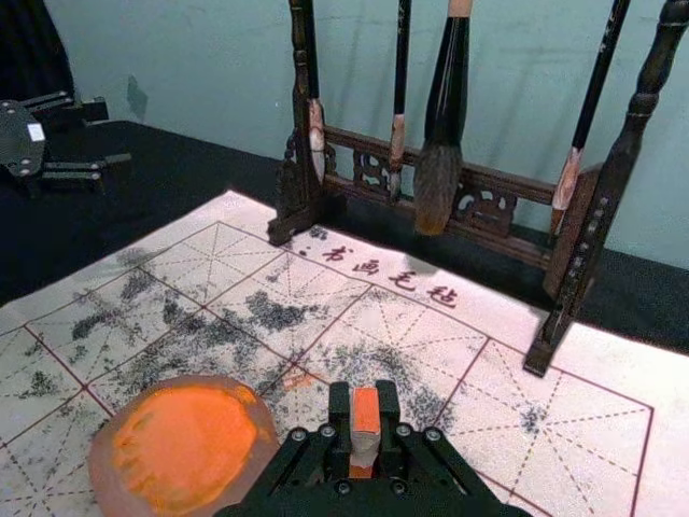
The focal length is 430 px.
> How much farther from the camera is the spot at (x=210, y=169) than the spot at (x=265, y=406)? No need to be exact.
315 millimeters
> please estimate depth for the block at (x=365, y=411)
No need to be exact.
150 millimeters
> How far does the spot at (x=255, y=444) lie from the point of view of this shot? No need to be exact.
223 millimeters
